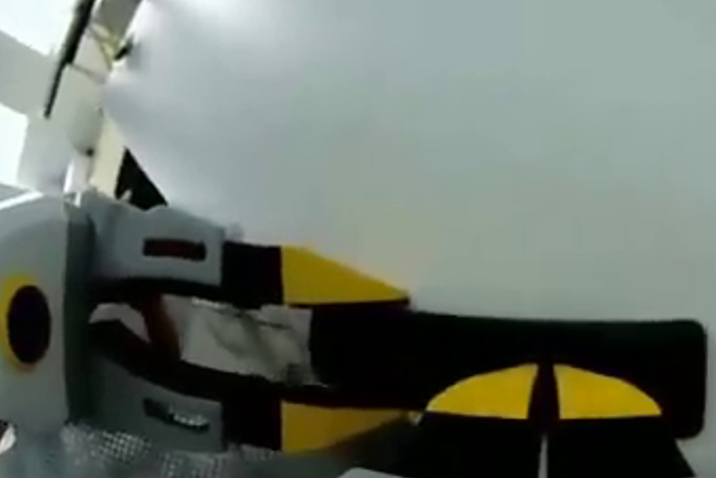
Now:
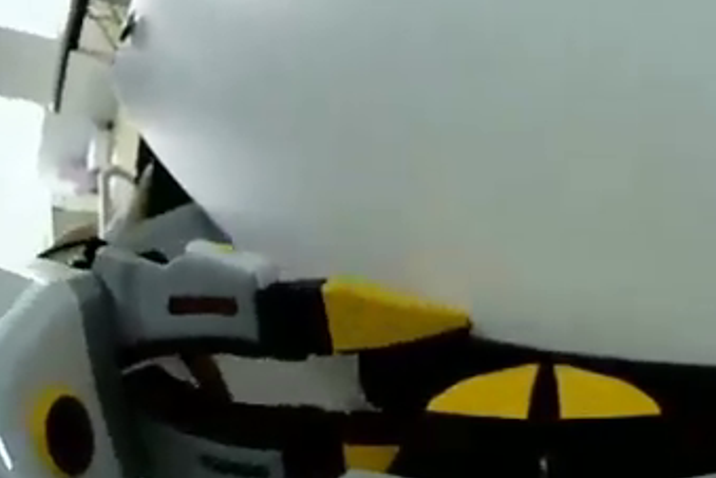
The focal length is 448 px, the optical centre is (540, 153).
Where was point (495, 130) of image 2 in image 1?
[446, 131]
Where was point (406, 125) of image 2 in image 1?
[371, 130]
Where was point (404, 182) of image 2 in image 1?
[365, 179]
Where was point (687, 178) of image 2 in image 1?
[607, 164]
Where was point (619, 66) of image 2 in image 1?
[553, 75]
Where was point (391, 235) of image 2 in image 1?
[349, 227]
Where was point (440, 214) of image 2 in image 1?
[393, 205]
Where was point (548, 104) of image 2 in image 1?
[492, 108]
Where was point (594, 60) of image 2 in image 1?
[532, 71]
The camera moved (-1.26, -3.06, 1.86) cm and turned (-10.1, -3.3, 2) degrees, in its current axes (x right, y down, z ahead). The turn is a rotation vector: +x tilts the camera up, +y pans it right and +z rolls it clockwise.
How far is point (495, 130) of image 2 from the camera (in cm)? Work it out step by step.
In image 1: (446, 131)
Lens distortion: small
Corrected for the turn = (446, 131) rotated by (10.1, 3.3, -2) degrees = (469, 54)
Parallax in y = 54 - 130 = -76 px
Pixels from centre = 54 - 153 = -99 px
Depth = (focal length * move down - pixels from centre * move ahead) / parallax = (448 * (-3.06) - (-99) * 1.86) / (-76) = (-1370.88 - (-184.14)) / (-76) = -1186.74 / (-76) = 15.6 cm
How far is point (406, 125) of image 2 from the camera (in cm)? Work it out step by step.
In image 1: (371, 130)
Lens distortion: too large to triangulate
Depth by eye ~ 17.1 cm
